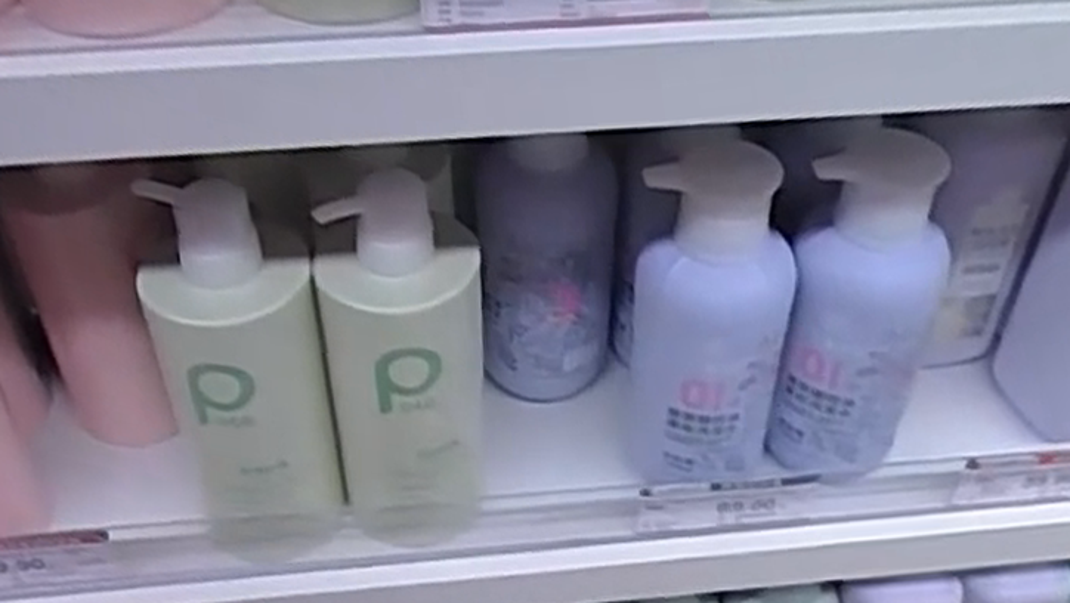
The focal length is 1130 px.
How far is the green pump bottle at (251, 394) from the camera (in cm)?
56.5
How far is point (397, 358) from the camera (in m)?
0.536
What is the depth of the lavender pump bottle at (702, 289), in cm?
58.2
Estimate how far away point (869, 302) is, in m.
0.550
